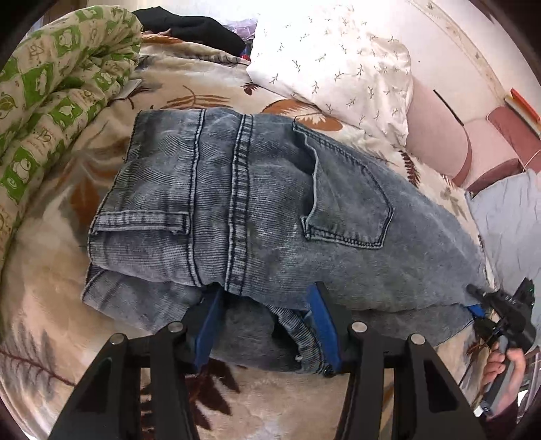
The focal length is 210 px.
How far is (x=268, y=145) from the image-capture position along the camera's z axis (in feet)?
0.486

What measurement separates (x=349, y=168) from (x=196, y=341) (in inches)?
7.82

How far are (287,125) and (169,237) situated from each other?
139 mm

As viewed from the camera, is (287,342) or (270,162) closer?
(287,342)

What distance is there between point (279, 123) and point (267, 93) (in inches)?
8.95

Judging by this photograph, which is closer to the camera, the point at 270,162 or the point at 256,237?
the point at 256,237

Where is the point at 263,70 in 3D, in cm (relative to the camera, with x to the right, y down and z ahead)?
(-0.6, -29.8, 29.9)

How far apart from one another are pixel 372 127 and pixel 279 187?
0.366 metres

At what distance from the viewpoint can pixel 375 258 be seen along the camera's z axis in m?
0.164

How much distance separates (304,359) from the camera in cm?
10.7

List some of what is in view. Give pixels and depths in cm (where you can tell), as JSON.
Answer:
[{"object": "pink headboard", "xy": [436, 142]}, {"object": "leaf-patterned blanket", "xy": [50, 304]}, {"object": "white pillow", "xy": [338, 68], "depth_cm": 27.6}, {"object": "green-and-cream quilt", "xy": [50, 84]}, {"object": "black garment", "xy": [196, 26]}]

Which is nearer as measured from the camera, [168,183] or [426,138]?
[168,183]

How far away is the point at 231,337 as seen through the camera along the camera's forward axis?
0.107 metres

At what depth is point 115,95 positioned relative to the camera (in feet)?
0.644

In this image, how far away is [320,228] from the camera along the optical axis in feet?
0.474

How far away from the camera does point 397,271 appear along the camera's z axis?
0.169 m

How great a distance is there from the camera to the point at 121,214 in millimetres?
102

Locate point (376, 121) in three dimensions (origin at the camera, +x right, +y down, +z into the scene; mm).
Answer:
(230, -233, 346)
